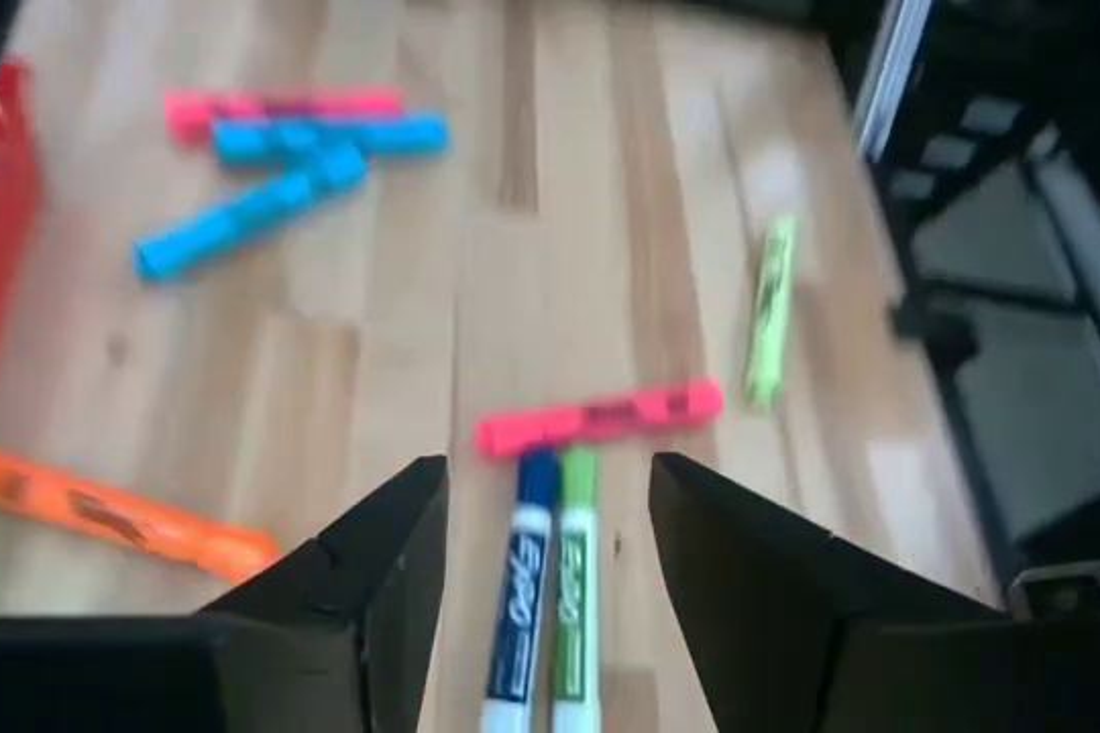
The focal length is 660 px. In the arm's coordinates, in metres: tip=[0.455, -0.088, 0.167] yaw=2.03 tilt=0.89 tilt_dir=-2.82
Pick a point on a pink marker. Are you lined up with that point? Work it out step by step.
Pink marker: pixel (683, 406)
Going straight down, the gripper lands at: (448, 642)
Error right in the image ~ 0.105 m
Error up in the image ~ 0.104 m
Image right, in the arm's axes = (cos(yaw), sin(yaw)) = (cos(2.03), sin(2.03)) = (-0.443, 0.896)
Image up, in the arm's axes = (-sin(yaw), cos(yaw)) = (-0.896, -0.443)
Move = error right * image right + error up * image up = 0.105 * (-0.443, 0.896) + 0.104 * (-0.896, -0.443) = (-0.140, 0.048) m
Target = tip + move = (0.455, -0.088) + (-0.140, 0.048) = (0.315, -0.040) m
Distance to move = sqrt((-0.140)**2 + 0.048**2) = 0.148 m
Lined up (within 0.02 m)? 0.148 >= 0.02, so no
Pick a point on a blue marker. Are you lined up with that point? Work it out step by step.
Blue marker: pixel (516, 609)
Going straight down, the gripper lands at: (448, 642)
Error right in the image ~ 0.024 m
Error up in the image ~ 0.010 m
Image right, in the arm's axes = (cos(yaw), sin(yaw)) = (cos(2.03), sin(2.03)) = (-0.443, 0.896)
Image up, in the arm's axes = (-sin(yaw), cos(yaw)) = (-0.896, -0.443)
Move = error right * image right + error up * image up = 0.024 * (-0.443, 0.896) + 0.010 * (-0.896, -0.443) = (-0.020, 0.017) m
Target = tip + move = (0.455, -0.088) + (-0.020, 0.017) = (0.435, -0.071) m
Distance to move = sqrt((-0.020)**2 + 0.017**2) = 0.026 m
Lined up (within 0.02 m)? 0.026 >= 0.02, so no
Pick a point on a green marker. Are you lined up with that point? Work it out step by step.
Green marker: pixel (764, 377)
Going straight down, the gripper lands at: (448, 642)
Error right in the image ~ 0.154 m
Error up in the image ~ 0.126 m
Image right, in the arm's axes = (cos(yaw), sin(yaw)) = (cos(2.03), sin(2.03)) = (-0.443, 0.896)
Image up, in the arm's axes = (-sin(yaw), cos(yaw)) = (-0.896, -0.443)
Move = error right * image right + error up * image up = 0.154 * (-0.443, 0.896) + 0.126 * (-0.896, -0.443) = (-0.181, 0.082) m
Target = tip + move = (0.455, -0.088) + (-0.181, 0.082) = (0.274, -0.006) m
Distance to move = sqrt((-0.181)**2 + 0.082**2) = 0.199 m
Lined up (within 0.02 m)? 0.199 >= 0.02, so no
